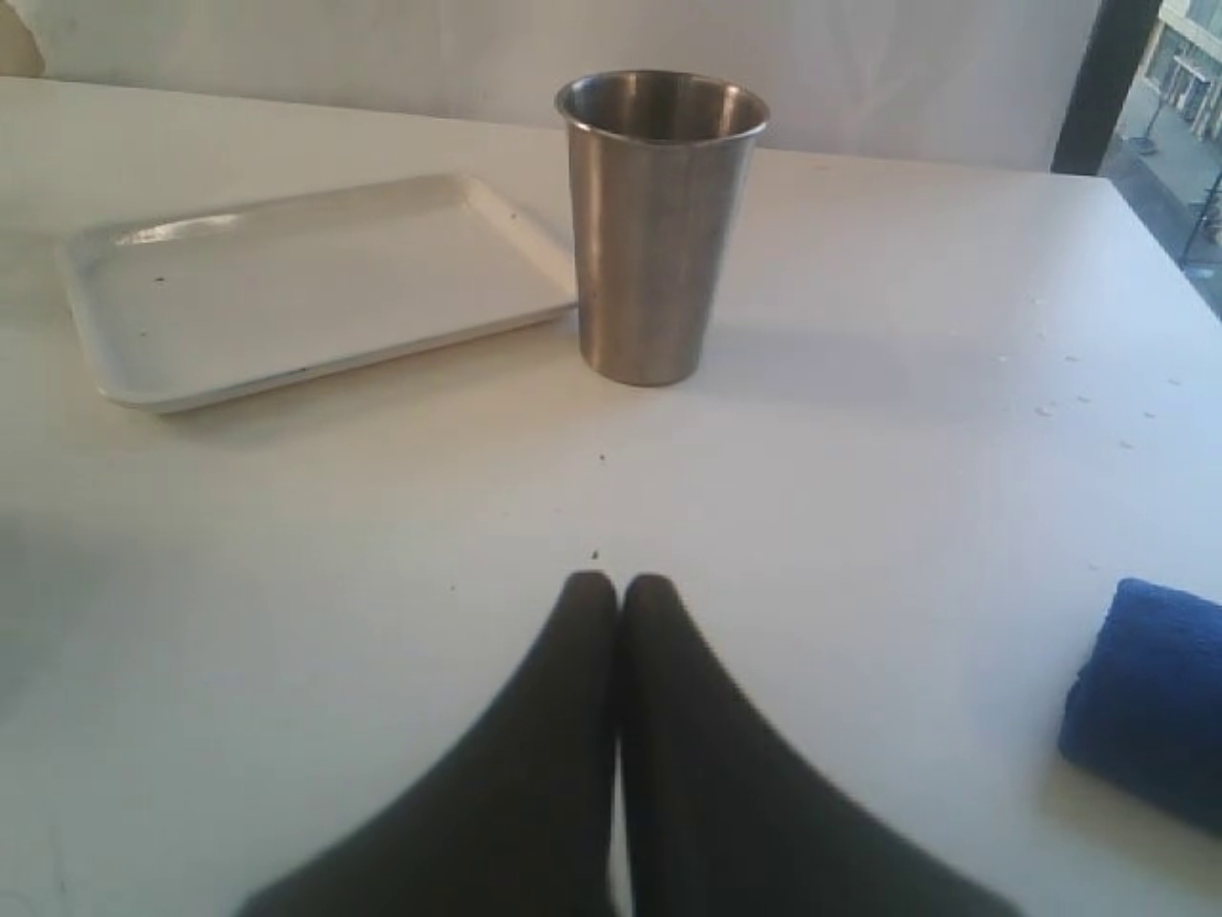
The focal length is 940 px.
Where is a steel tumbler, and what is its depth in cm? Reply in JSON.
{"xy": [653, 218], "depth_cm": 38.2}
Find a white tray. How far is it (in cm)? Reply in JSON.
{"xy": [306, 281], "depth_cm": 52.5}
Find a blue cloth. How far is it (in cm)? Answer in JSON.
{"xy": [1148, 698], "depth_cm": 27.0}
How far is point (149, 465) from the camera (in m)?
0.395
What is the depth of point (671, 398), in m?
0.451
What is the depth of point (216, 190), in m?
0.625
